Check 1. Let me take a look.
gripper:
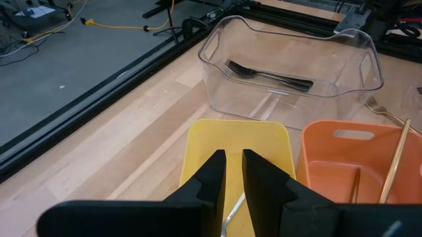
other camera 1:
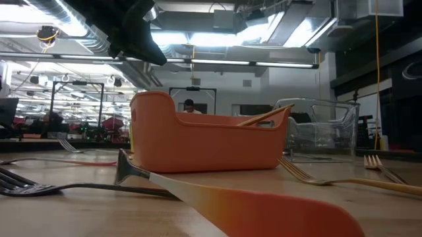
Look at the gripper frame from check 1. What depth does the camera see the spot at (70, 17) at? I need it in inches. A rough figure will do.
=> 107 in
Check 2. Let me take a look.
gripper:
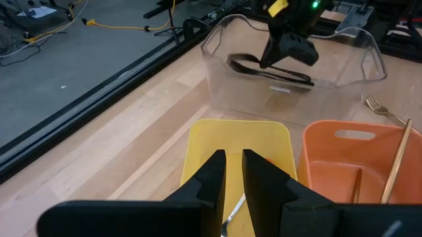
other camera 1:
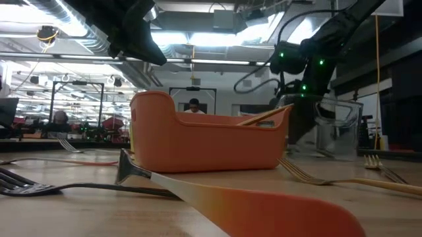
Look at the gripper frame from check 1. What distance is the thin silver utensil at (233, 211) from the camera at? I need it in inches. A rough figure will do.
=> 11 in
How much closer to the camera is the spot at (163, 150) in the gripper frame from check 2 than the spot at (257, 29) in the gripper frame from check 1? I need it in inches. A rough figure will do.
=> 10 in
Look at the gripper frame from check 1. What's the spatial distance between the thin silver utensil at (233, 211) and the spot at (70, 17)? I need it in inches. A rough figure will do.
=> 133 in
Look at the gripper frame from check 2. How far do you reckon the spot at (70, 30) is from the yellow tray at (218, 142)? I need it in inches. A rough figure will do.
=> 116 in
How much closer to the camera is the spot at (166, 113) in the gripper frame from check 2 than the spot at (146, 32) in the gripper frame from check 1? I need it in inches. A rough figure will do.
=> 80 in
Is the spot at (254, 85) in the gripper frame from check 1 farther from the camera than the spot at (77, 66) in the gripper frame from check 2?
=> No
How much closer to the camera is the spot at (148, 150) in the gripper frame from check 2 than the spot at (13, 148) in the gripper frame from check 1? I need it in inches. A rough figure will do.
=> 42 in
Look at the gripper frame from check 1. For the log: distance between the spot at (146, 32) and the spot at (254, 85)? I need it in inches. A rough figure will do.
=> 93 in
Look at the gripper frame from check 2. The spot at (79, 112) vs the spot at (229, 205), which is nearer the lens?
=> The spot at (229, 205)
